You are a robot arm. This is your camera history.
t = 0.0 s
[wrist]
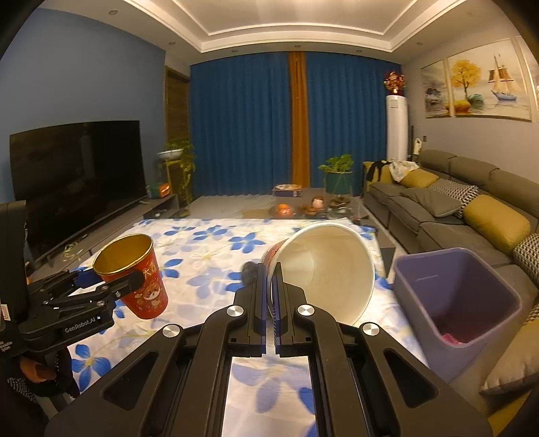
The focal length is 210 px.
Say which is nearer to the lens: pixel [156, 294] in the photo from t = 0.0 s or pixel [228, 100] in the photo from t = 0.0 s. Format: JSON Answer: {"answer": "pixel [156, 294] in the photo from t = 0.0 s"}
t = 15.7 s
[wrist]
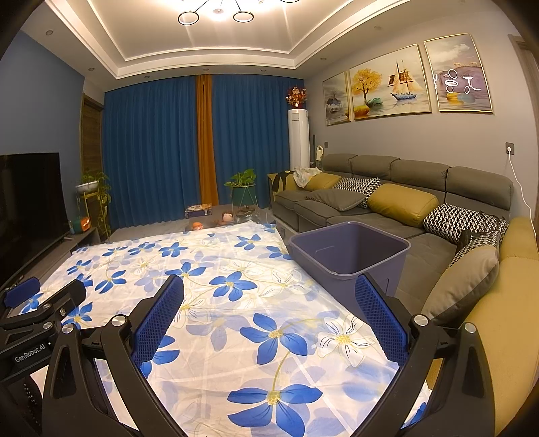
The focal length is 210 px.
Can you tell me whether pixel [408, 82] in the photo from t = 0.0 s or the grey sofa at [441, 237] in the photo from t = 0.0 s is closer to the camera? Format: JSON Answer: {"answer": "grey sofa at [441, 237] in the photo from t = 0.0 s"}
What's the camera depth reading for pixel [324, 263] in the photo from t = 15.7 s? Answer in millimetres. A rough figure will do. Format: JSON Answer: {"answer_mm": 562}
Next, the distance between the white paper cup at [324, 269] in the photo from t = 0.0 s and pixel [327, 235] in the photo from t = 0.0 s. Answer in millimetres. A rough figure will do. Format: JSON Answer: {"answer_mm": 30}
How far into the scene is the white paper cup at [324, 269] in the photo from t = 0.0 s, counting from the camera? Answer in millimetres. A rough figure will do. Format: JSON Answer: {"answer_mm": 156}
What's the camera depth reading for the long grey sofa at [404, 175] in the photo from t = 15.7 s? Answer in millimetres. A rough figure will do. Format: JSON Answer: {"answer_mm": 1657}
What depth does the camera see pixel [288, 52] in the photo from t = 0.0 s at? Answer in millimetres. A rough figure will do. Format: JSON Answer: {"answer_mm": 2548}
